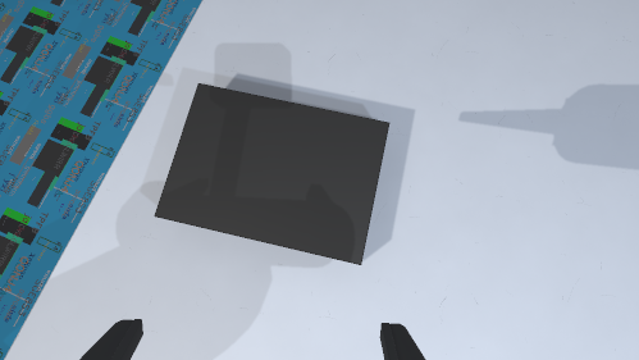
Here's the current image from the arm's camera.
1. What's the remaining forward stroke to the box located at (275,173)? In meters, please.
The gripper's remaining advance to be level with the box located at (275,173) is 0.210 meters.
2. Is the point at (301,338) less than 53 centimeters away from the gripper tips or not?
Yes.
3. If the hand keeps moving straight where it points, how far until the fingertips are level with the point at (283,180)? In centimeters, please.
Counting only the direction the gripper points, the point at (283,180) is ahead of the jaw tips by 20.7 centimeters.
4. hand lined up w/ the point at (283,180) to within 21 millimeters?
No.
